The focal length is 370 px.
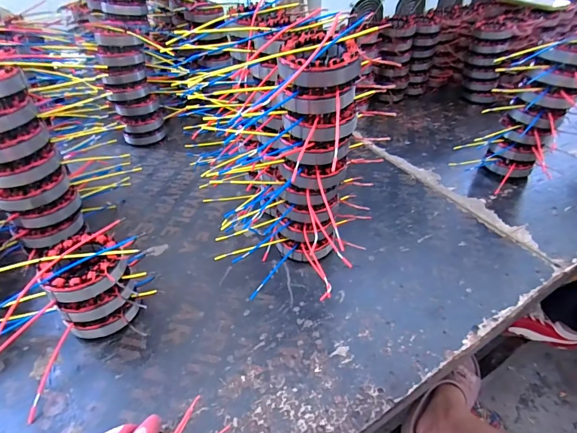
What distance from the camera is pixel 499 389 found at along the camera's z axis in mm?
918

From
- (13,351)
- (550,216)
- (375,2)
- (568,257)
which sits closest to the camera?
(13,351)

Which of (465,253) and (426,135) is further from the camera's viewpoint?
(426,135)

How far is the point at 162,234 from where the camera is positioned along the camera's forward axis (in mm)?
583

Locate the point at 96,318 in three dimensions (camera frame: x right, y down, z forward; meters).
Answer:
(-0.219, 0.116, 0.417)

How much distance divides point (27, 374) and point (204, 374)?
19.7 centimetres

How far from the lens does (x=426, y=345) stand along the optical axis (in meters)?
0.432

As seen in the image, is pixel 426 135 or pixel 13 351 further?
pixel 426 135

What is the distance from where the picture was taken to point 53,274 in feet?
1.275

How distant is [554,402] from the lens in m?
0.899

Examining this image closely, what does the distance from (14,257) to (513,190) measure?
81.8 centimetres

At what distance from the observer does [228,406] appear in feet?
1.250

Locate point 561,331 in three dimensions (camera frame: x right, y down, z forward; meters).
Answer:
(0.598, 0.252, 0.800)

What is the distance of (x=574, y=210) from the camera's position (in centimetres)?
61.5

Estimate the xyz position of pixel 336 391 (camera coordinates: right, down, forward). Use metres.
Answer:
(0.051, 0.187, 0.392)

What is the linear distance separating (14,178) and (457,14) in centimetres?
104.5

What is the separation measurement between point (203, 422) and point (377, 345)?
0.210m

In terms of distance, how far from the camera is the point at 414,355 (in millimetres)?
424

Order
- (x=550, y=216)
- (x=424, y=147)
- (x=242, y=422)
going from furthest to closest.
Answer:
1. (x=424, y=147)
2. (x=550, y=216)
3. (x=242, y=422)

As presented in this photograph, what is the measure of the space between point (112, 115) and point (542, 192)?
83.8 centimetres

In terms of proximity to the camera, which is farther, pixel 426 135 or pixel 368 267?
pixel 426 135

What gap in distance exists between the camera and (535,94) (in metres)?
0.596

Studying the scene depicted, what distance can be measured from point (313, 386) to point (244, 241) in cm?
24.2
